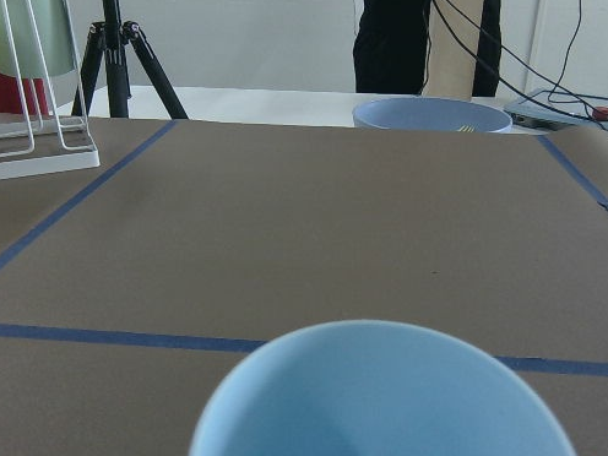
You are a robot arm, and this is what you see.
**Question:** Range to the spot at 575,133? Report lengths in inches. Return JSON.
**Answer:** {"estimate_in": 23.5}

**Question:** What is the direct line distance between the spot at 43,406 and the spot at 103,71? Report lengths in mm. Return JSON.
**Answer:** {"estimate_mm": 705}

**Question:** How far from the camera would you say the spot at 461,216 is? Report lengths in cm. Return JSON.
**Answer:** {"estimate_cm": 41.2}

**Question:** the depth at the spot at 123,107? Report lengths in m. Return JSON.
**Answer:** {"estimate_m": 0.759}

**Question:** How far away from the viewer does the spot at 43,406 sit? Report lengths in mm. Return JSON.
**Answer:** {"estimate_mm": 237}

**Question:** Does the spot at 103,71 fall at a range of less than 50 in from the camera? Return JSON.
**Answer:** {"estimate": true}

